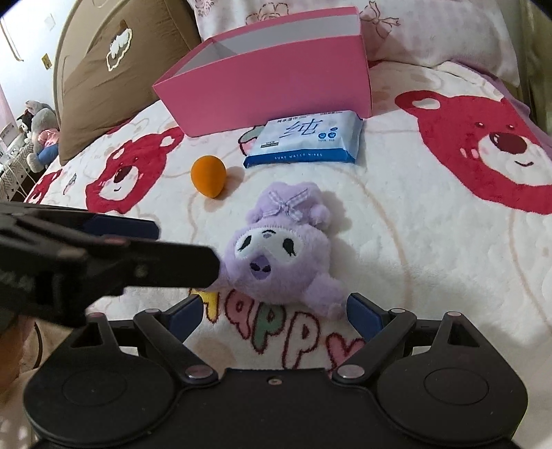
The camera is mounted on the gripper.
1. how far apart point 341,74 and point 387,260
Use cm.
Measured in 3D, the distance from point 341,74 to point 387,260 is 19.8 cm.
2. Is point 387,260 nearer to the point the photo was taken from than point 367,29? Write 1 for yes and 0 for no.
1
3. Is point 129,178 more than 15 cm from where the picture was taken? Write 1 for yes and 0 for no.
1
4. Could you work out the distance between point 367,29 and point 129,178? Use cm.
The Euclidean distance from point 367,29 to point 129,178 measures 46.7 cm.
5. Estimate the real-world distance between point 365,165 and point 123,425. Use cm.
A straight line from point 365,165 to point 123,425 would be 24.3 cm long.
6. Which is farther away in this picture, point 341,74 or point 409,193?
Of point 341,74 and point 409,193, the one sitting further away is point 341,74.
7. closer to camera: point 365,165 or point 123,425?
For point 365,165 versus point 123,425, closer to the camera is point 123,425.
